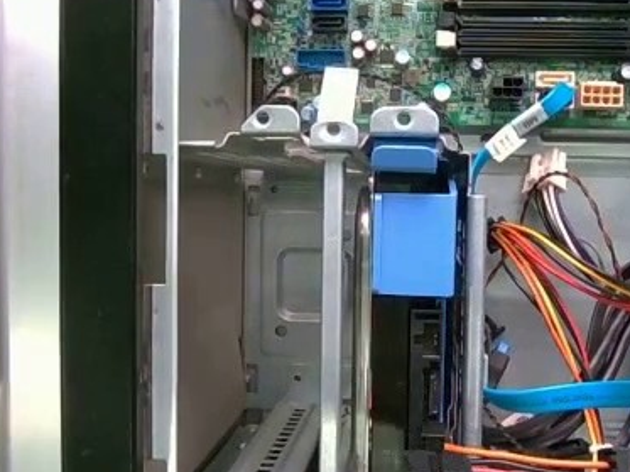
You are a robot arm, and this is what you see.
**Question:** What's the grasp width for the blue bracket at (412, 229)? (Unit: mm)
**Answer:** Around 21 mm.

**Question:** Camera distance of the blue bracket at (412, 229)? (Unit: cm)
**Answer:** Around 17 cm.

